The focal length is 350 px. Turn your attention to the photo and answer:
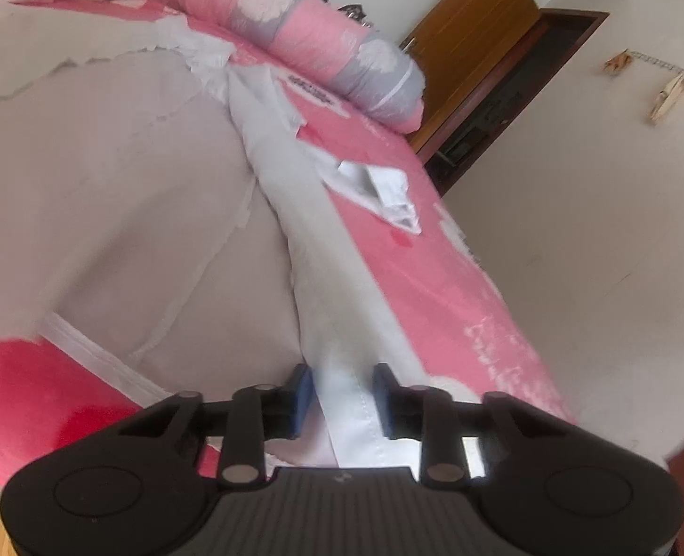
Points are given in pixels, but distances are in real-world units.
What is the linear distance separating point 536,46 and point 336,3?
1644mm

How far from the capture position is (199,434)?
7.5cm

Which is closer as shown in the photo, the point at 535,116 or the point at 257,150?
the point at 257,150

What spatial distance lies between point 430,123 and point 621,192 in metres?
1.761

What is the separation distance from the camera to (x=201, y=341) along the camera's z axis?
13.4cm

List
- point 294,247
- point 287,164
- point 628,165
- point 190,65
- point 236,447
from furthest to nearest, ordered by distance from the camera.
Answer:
point 628,165
point 190,65
point 287,164
point 294,247
point 236,447

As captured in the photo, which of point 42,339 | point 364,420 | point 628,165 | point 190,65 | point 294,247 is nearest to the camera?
point 42,339

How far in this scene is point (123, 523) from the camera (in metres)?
0.039

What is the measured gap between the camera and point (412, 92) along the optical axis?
34.07 inches

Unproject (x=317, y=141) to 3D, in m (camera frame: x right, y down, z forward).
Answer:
(-0.034, -0.196, 0.477)

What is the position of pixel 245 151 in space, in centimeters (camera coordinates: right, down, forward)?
(-8.3, -10.9, 28.2)

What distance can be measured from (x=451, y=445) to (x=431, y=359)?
0.171m

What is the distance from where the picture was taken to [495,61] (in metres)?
2.223

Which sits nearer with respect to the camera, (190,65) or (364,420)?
(364,420)

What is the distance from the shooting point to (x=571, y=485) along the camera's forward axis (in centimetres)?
4.8

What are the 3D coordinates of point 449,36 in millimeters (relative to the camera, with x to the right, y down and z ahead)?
(738, -1678, 1931)

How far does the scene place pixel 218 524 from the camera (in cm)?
4.4

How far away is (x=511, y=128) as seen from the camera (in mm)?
1753

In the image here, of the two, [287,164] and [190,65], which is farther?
[190,65]

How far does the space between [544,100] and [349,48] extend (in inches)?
57.72

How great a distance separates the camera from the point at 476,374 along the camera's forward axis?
0.255m

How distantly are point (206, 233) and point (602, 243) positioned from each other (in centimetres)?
134.6

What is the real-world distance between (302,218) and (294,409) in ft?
0.498
